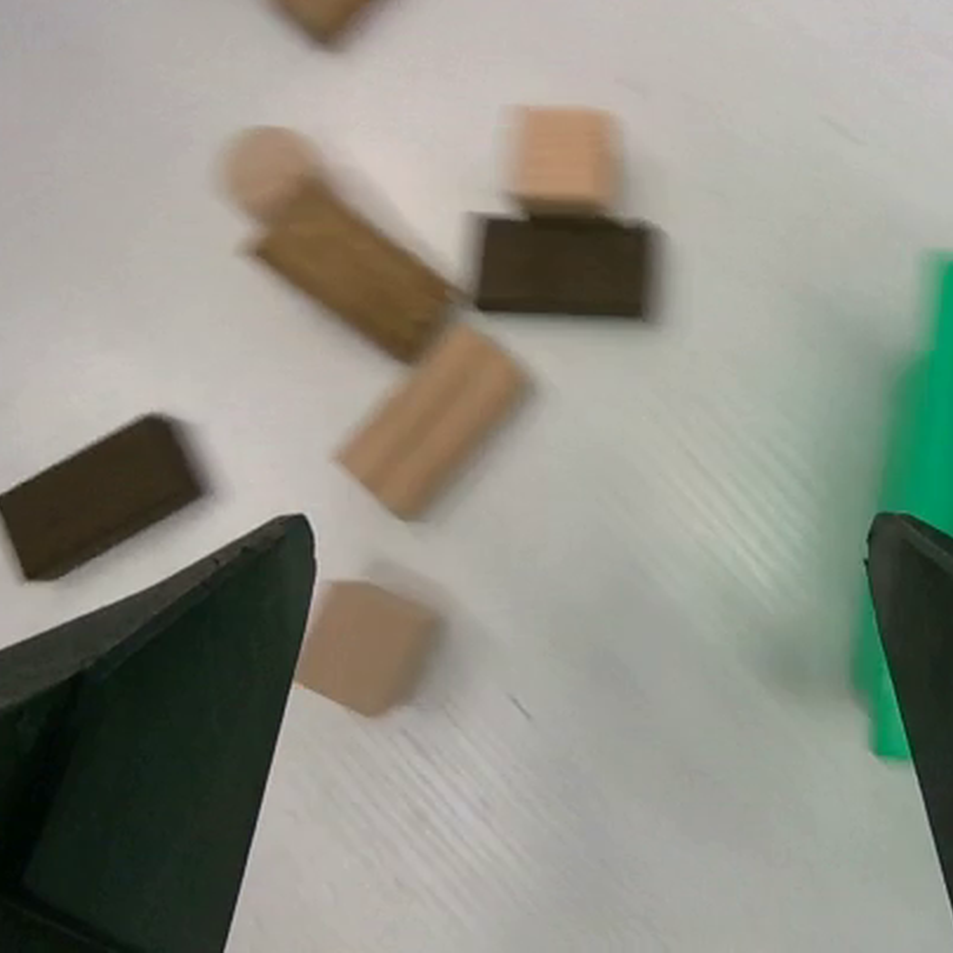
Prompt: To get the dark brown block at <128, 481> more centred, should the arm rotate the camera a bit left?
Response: yes

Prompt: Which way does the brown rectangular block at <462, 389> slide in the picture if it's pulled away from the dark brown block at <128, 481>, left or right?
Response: right

